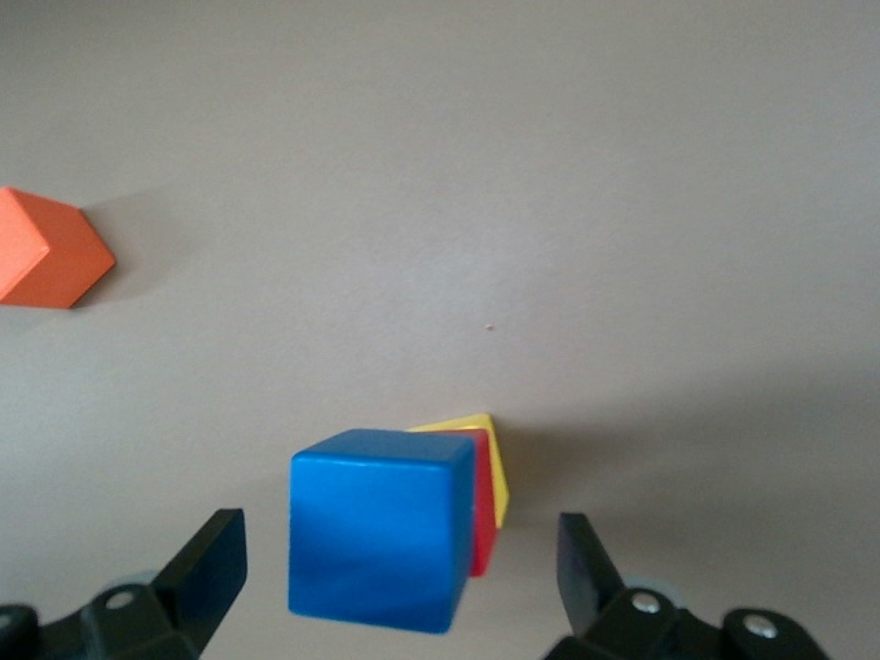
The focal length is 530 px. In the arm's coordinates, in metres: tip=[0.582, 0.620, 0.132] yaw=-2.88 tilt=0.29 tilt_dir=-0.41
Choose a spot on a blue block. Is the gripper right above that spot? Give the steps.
Blue block: pixel (378, 528)
Going straight down, the gripper lands at: (408, 525)
Offset right in the image ≈ -0.004 m
Offset up in the image ≈ 0.003 m
Image right, in the arm's axes = (cos(yaw), sin(yaw)) = (cos(-2.88), sin(-2.88)) = (-0.966, -0.259)
Image up, in the arm's axes = (-sin(yaw), cos(yaw)) = (0.259, -0.966)
Move = offset right × image right + offset up × image up = -0.004 × (-0.966, -0.259) + 0.003 × (0.259, -0.966) = (0.005, -0.002) m
Target = tip + move = (0.582, 0.620) + (0.005, -0.002) = (0.587, 0.618) m
Length of the move = √(0.005² + (-0.002)²) = 0.005 m
Lined up (within 0.02 m)? 0.005 < 0.02, so yes
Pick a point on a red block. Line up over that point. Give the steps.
Red block: pixel (481, 502)
Going straight down, the gripper lands at: (408, 525)
Offset right in the image ≈ 0.017 m
Offset up in the image ≈ -0.001 m
Image right, in the arm's axes = (cos(yaw), sin(yaw)) = (cos(-2.88), sin(-2.88)) = (-0.966, -0.259)
Image up, in the arm's axes = (-sin(yaw), cos(yaw)) = (0.259, -0.966)
Move = offset right × image right + offset up × image up = 0.017 × (-0.966, -0.259) + (-0.001) × (0.259, -0.966) = (-0.017, -0.003) m
Target = tip + move = (0.582, 0.620) + (-0.017, -0.003) = (0.565, 0.617) m
Length of the move = √((-0.017)² + (-0.003)²) = 0.017 m
Lined up to begin with (within 0.02 m)? 0.017 < 0.02, so yes
